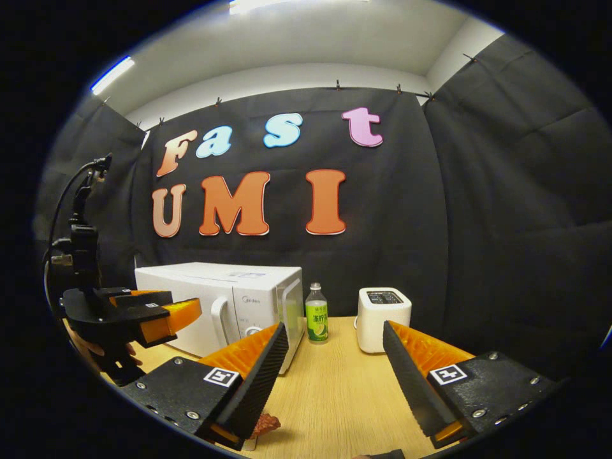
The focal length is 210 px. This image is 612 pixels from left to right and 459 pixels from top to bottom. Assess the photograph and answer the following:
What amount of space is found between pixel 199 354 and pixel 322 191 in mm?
745

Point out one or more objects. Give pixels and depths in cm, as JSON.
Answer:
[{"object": "green bottle", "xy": [317, 313], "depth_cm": 50.0}, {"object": "microwave", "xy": [223, 296], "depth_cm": 34.0}, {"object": "white toaster", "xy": [384, 308], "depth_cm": 39.4}]

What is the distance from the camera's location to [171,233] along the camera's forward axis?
2.828 feet

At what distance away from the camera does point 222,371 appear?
0.221ft

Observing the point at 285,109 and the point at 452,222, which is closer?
the point at 452,222

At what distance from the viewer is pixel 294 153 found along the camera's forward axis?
2.663 ft

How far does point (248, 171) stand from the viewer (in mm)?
829

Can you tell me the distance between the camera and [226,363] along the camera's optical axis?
8.3cm

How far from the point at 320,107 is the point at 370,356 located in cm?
114.5

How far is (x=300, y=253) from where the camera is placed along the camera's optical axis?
0.775 m

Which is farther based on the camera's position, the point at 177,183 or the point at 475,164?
the point at 177,183

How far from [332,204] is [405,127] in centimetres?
58.5

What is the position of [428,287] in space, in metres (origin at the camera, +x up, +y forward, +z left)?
(-0.271, 0.690, -0.496)

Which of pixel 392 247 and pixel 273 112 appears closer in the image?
pixel 392 247

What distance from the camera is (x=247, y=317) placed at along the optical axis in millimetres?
327

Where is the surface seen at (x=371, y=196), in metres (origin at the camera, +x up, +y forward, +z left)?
(0.152, 0.761, -0.256)

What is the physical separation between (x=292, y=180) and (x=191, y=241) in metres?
0.562

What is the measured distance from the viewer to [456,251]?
650mm
